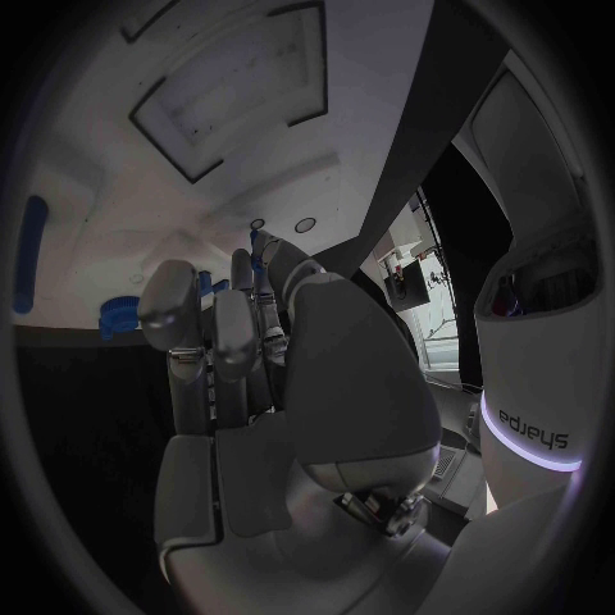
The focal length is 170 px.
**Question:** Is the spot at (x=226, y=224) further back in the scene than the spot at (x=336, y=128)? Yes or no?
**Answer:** yes

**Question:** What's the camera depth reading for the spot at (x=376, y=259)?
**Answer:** 167.5 cm

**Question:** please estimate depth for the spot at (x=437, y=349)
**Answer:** 327.5 cm

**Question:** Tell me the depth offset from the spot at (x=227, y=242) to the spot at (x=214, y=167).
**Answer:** -8.0 cm

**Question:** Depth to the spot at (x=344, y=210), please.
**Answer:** 17.9 cm

